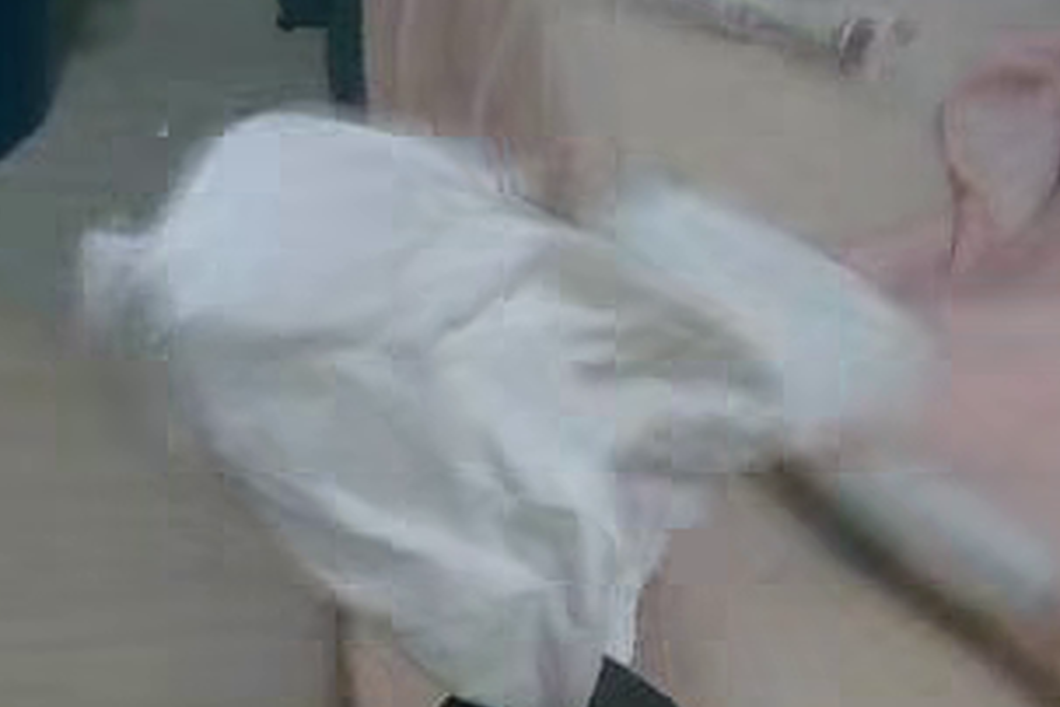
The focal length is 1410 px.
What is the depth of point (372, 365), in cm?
9.8
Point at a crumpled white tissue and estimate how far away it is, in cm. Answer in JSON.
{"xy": [477, 407], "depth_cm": 9.9}
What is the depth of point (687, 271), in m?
0.109
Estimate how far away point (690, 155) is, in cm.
47.5
